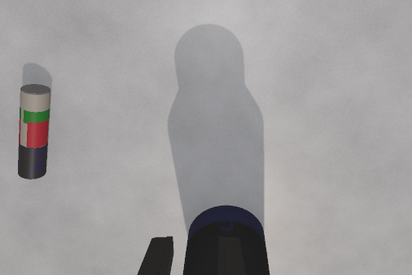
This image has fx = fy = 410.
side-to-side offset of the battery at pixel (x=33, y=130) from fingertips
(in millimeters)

Left: 90mm

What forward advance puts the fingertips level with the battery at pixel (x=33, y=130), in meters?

Around 0.085m

